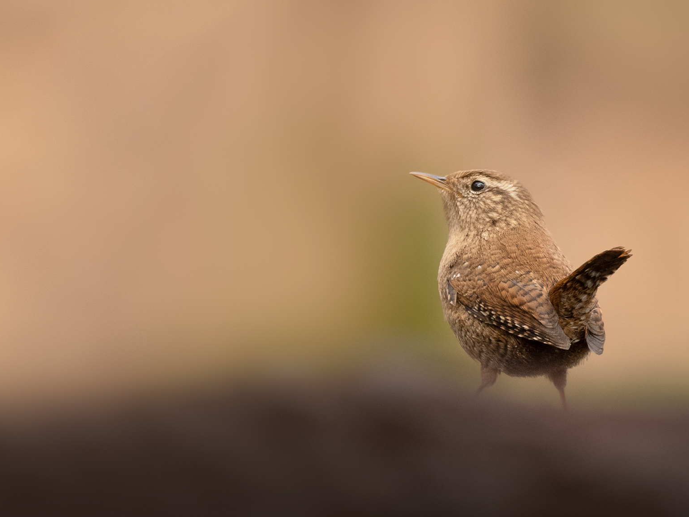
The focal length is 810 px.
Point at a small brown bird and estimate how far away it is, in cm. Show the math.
Location: (514, 282)
Edge pixels: (454, 172), (564, 405)
Span in pixels = sqrt((564 - 454)**2 + (405 - 172)**2) = 258 px
True span ~ 6.2 cm
Distance from the camera = focal length * true span / span in pixels = 810 * 6.2 / 258 = 19.5 cm
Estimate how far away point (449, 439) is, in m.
0.129
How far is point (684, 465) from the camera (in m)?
0.123
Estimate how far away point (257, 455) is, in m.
0.122
